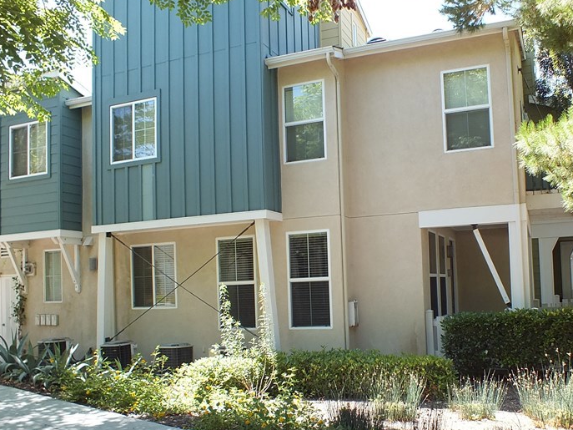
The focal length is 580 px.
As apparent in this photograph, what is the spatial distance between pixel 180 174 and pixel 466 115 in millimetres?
5744

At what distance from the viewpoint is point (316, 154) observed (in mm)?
11634

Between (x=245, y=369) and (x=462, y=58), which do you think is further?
(x=462, y=58)

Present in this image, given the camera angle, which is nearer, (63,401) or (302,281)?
(63,401)

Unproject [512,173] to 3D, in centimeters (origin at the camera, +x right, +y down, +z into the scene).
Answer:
(409, -76, 1032)

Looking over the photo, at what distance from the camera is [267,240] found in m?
11.2

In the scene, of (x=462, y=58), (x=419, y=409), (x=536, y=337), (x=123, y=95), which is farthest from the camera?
(x=123, y=95)

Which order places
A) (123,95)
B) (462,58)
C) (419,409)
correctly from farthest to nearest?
(123,95) > (462,58) > (419,409)

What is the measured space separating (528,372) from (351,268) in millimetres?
3886

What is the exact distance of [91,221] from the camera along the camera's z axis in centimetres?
1412

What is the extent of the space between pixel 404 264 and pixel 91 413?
609 centimetres

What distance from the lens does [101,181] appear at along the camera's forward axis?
12951 mm

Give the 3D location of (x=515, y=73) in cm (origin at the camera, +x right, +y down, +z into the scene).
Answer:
(437, -269, 1101)

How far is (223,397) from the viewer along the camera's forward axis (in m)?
7.52

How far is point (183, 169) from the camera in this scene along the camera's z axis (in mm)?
12033

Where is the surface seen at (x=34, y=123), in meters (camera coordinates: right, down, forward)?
(-5.93, -2.12, 14.54)

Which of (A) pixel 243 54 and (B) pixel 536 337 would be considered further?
(A) pixel 243 54

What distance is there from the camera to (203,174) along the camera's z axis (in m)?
11.8

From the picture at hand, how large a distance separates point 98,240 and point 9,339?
13.3 feet

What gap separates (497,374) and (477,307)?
18.6 feet

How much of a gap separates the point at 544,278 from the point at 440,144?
19.6 feet

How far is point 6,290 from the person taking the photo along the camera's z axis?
608 inches

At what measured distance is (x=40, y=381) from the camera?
32.5 ft
